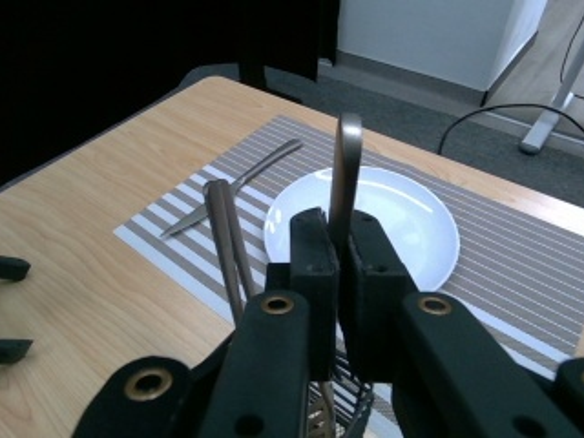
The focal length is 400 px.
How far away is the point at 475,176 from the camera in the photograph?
0.49 meters

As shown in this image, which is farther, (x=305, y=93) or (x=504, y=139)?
(x=305, y=93)

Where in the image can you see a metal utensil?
[345,165]

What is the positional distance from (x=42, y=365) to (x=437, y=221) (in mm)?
403

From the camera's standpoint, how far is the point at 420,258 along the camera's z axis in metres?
0.40

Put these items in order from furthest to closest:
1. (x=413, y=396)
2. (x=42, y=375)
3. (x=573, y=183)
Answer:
(x=573, y=183)
(x=42, y=375)
(x=413, y=396)

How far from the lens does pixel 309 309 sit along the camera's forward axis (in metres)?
0.07

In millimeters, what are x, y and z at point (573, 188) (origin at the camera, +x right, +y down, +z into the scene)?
(966, -104, 1338)

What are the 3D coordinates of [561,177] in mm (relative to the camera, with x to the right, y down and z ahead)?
(950, -145, 1379)

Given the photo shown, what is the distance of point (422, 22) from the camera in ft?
5.38

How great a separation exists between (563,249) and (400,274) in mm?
421

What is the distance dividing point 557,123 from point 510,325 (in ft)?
5.03

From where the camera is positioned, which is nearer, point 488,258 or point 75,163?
point 488,258

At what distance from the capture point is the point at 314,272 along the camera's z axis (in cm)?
7.7

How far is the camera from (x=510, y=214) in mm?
442

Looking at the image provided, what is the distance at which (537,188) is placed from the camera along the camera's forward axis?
1341 mm

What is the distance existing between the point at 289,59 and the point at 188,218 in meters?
1.30

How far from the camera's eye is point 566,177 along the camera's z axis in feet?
4.52
